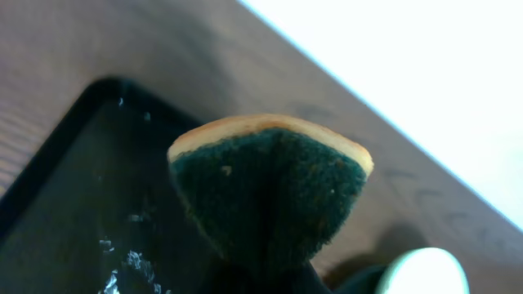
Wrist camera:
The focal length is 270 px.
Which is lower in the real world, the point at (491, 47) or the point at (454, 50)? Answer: The point at (454, 50) is lower.
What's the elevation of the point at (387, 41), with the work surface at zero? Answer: Its height is 0.130 m.
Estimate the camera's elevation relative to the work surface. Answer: The camera is at 0.297 m.
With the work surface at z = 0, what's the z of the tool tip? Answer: The drop is 0.210 m.
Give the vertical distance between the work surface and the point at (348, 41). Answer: Its height is 0.094 m.
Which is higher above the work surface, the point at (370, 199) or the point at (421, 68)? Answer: It's the point at (421, 68).
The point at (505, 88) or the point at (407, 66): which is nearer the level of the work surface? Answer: It's the point at (407, 66).
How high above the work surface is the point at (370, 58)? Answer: Its height is 0.098 m.
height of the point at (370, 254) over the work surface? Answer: It's 0.000 m up.
